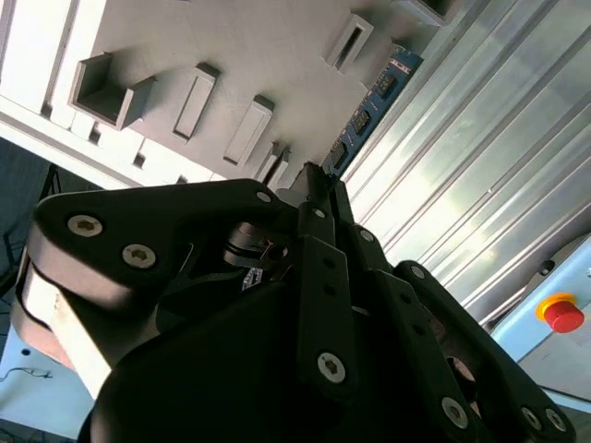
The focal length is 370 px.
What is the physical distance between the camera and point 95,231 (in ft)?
0.25

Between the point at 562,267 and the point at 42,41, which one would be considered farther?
the point at 562,267

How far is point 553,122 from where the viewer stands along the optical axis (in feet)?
0.96

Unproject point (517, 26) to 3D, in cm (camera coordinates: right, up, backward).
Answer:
(15.9, 13.7, -25.7)

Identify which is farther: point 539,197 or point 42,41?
point 539,197

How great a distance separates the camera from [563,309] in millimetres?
323

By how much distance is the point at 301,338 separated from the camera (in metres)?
0.07

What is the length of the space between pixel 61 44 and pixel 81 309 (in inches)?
10.88

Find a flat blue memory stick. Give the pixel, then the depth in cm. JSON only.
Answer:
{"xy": [374, 102], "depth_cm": 14.8}

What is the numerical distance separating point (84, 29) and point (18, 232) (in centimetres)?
140.2

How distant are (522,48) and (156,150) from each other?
295 mm

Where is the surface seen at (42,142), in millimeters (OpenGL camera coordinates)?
(-213, 65, -307)

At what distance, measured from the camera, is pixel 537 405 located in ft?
0.29

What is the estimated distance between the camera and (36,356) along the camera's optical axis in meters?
1.50

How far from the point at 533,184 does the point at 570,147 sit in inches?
1.55

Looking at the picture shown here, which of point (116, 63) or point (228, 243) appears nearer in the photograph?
point (228, 243)

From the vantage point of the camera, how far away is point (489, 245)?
353 millimetres

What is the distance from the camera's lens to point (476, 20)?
0.838 feet
